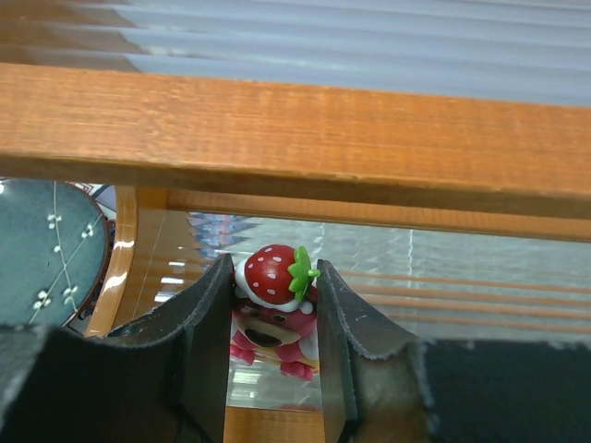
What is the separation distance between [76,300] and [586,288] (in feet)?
1.651

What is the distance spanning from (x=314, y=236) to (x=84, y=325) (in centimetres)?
23.7

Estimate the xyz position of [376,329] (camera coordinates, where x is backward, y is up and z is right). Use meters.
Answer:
(-0.077, -0.023, 0.017)

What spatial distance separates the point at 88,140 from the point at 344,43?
15.05 inches

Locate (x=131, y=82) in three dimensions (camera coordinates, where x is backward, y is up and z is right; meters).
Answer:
(-0.063, 0.025, -0.029)

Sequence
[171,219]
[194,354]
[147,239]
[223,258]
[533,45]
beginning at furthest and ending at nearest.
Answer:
[533,45] → [171,219] → [147,239] → [223,258] → [194,354]

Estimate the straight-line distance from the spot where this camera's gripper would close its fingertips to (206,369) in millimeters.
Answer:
67

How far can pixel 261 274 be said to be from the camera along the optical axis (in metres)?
0.118

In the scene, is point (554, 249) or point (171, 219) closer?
point (171, 219)

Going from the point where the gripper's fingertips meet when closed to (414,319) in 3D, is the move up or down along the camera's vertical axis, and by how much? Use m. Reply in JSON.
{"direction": "down", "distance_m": 0.074}

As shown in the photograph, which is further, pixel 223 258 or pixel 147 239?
pixel 147 239

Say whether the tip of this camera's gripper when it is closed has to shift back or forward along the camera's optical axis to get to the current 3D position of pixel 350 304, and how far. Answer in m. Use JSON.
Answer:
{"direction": "back", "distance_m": 0.054}

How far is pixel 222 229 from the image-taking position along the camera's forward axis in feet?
1.238

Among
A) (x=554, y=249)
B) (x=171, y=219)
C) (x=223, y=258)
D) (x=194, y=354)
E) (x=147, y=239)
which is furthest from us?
(x=554, y=249)

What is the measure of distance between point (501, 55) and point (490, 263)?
0.207 meters

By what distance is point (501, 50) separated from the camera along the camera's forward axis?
1.086 ft

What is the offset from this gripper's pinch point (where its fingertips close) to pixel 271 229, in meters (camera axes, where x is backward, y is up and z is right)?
(-0.241, 0.012, -0.019)

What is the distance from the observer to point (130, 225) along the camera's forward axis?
176 mm

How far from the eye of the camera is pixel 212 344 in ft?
0.305

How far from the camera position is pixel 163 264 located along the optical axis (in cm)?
21.5

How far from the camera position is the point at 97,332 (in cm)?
15.6

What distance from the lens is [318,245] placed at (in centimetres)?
38.7

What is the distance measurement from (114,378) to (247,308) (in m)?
0.083

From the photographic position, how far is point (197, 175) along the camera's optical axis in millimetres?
61

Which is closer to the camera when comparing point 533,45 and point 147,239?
point 147,239

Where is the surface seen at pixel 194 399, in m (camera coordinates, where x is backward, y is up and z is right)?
(-0.077, -0.037, -0.021)
